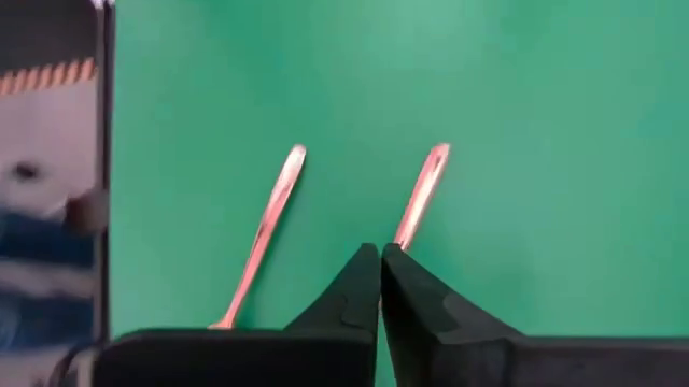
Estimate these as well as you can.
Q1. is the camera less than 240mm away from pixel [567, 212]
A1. Yes.

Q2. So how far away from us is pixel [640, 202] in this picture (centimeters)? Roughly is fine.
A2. Approximately 16cm.

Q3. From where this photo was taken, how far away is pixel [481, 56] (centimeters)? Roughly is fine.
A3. I'd say 19cm.

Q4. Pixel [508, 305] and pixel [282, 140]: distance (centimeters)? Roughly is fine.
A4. Close to 15cm.

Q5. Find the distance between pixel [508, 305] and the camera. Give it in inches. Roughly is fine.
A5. Estimated at 7in.

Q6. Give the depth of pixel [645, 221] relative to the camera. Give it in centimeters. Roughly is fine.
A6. Somewhere near 16cm.

